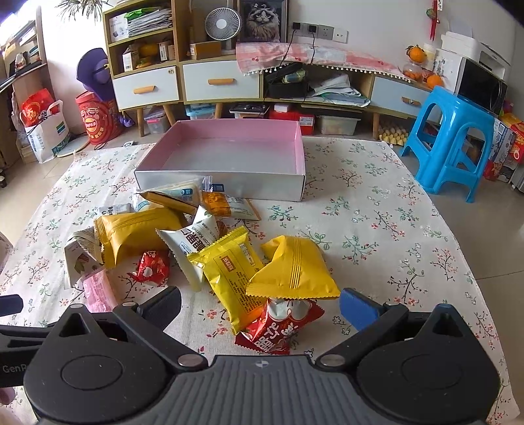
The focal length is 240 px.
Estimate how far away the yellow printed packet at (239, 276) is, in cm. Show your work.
Physical size ≈ 5.3 cm
Edge pixels: (214, 292), (262, 263)
Apparent size = √((262 − 214)² + (292 − 263)²) = 56 px
Depth = focal length × physical size ÷ apparent size = 240 × 5.3 ÷ 56 = 22.7 cm
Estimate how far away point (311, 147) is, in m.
0.463
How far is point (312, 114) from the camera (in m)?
1.105
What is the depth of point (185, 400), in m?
0.040
